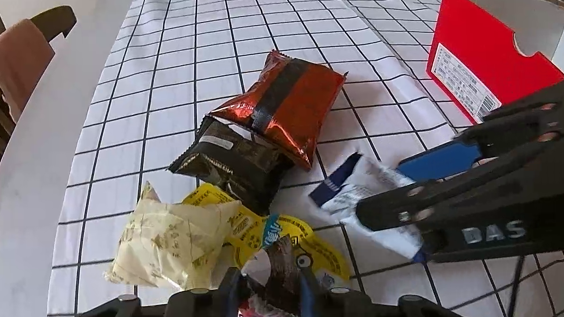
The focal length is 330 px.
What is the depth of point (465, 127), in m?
0.27
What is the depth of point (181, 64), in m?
0.34
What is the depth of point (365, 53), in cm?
34.2
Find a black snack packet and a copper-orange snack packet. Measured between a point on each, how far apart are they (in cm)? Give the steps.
Black snack packet: at (249, 170), depth ~ 21.1 cm
Copper-orange snack packet: at (285, 106), depth ~ 23.2 cm
Difference across the image ~ 5.4 cm
Depth difference = 23.2 - 21.1 = 2.1 cm
Straight-line distance = sqrt(difference across the image**2 + depth difference**2) = sqrt(5.4**2 + 2.1**2) = 5.8 cm
